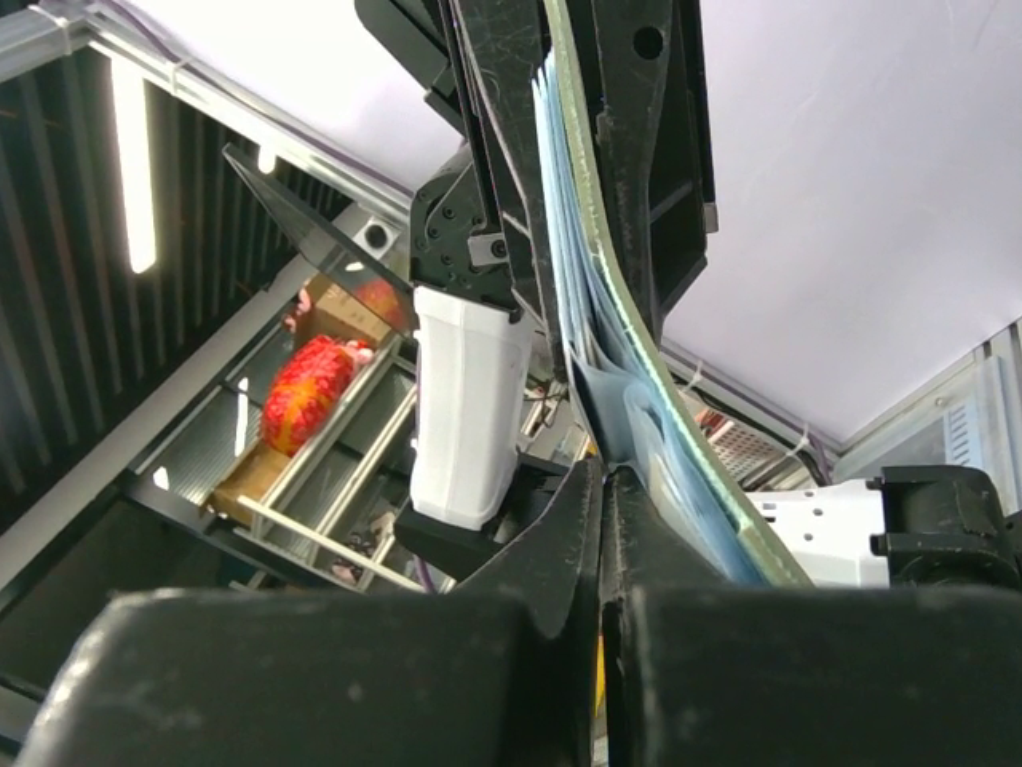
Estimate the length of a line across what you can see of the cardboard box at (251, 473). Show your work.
Physical span ≈ 39.0 cm
Edges: (226, 516), (268, 447)
Span in the image = √((268 - 226)² + (516 - 447)²) = 81 px
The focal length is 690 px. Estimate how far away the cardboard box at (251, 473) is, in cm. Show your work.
Depth = focal length · physical span / span in the image = 690 · 39.0 / 81 = 332.2 cm
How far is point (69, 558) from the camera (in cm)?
341.8
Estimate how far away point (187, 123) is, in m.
2.933
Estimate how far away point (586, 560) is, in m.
0.091
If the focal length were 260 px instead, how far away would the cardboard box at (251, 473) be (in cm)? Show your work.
Depth = focal length · physical span / span in the image = 260 · 39.0 / 81 = 125.2 cm
